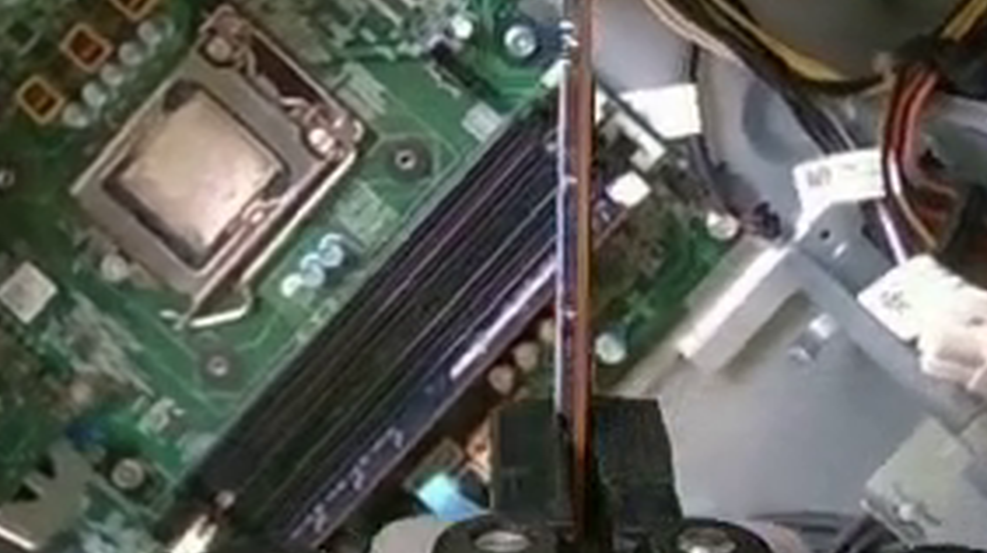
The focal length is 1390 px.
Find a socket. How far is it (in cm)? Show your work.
Pixel: (379, 337)
Edges: (357, 294), (463, 391)
Size in pixels = √((463 - 357)² + (391 - 294)²) = 144 px
Actual size ≈ 3.9 cm
Distance from the camera = focal length × actual size / size in pixels = 1390 × 3.9 / 144 = 37.6 cm
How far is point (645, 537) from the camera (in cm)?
12.5
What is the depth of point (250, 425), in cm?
36.7
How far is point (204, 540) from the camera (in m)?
0.357
